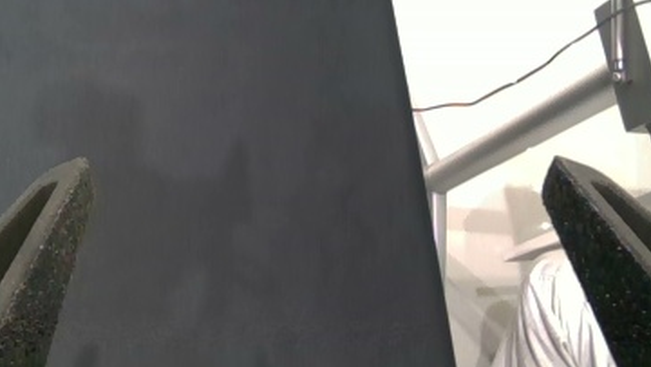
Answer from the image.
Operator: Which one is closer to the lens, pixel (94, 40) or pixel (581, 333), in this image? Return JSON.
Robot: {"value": "pixel (94, 40)"}
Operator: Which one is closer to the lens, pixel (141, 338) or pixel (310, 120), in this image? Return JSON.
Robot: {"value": "pixel (141, 338)"}
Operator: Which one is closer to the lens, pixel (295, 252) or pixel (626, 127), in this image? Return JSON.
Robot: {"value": "pixel (295, 252)"}
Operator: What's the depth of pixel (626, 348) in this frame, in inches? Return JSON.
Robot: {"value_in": 3.9}
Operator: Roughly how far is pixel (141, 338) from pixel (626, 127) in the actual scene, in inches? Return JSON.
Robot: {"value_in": 23.7}
